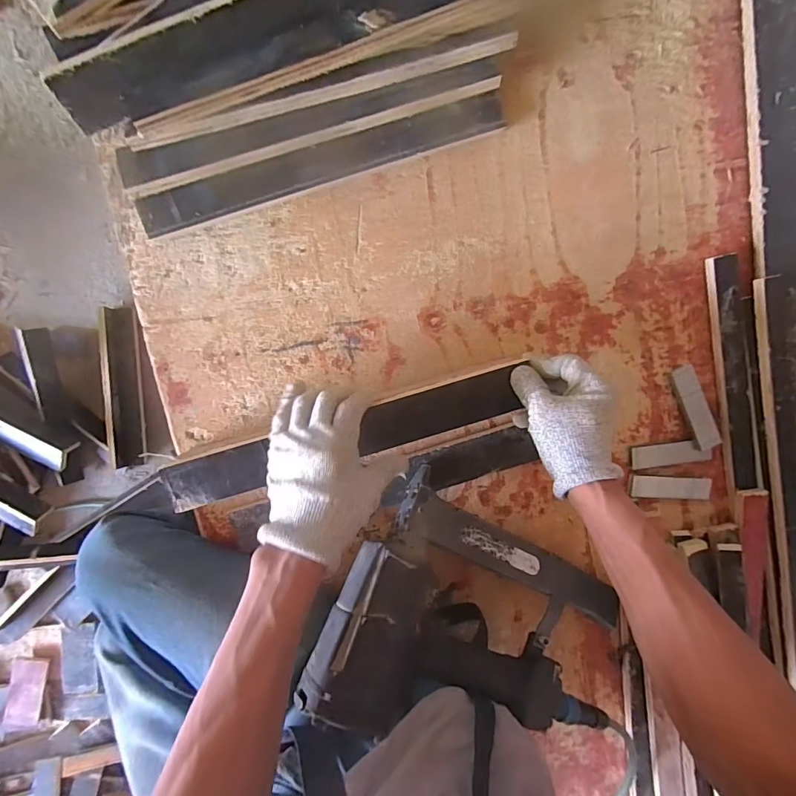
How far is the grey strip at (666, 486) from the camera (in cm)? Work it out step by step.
Edge pixels: (630, 486), (711, 489)
Physical size ≈ 9.8 cm
Apparent size = √((711 − 630)² + (489 − 486)²) = 81 px
Focal length ≈ 430 px
Depth = focal length × physical size / apparent size = 430 × 9.8 / 81 = 52.0 cm
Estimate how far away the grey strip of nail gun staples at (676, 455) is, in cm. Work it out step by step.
Edge pixels: (630, 460), (711, 451)
Physical size ≈ 9.7 cm
Apparent size = √((711 − 630)² + (460 − 451)²) = 81 px
Depth = focal length × physical size / apparent size = 430 × 9.7 / 81 = 51.5 cm
